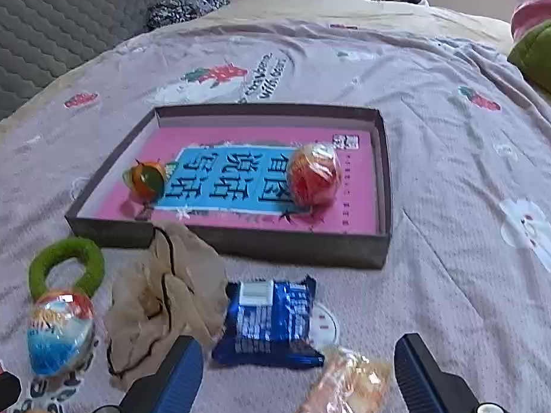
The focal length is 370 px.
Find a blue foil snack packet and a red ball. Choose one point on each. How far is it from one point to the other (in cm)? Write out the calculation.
Blue foil snack packet: pixel (269, 314), depth ≈ 22.7 cm
Red ball: pixel (312, 166), depth ≈ 30.5 cm
Offset in the image plane ≈ 11.4 cm
Depth offset = 30.5 - 22.7 = 7.8 cm
Distance = √(offset in the image plane² + depth offset²) = √(11.4² + 7.8²) = 13.8 cm
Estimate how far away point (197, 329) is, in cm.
20.1
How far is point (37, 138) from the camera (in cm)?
46.6
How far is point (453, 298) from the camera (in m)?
0.260
